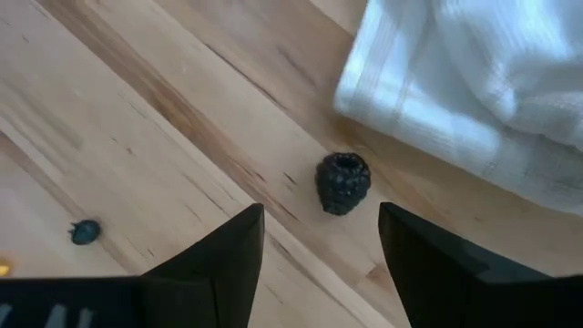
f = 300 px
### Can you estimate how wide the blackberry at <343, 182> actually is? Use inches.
0.8

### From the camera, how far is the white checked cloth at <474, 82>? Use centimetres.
10.1

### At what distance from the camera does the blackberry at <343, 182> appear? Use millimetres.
114

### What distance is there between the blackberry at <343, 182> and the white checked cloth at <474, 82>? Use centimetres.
5.7

